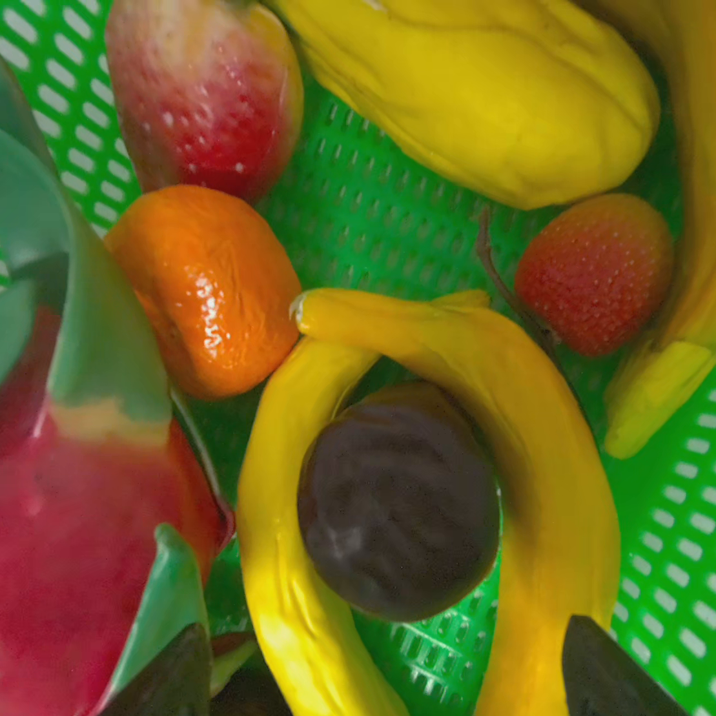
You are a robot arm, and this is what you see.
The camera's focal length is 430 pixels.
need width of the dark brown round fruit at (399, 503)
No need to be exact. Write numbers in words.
Fifty-two millimetres.
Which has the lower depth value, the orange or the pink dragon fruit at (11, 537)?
The pink dragon fruit.
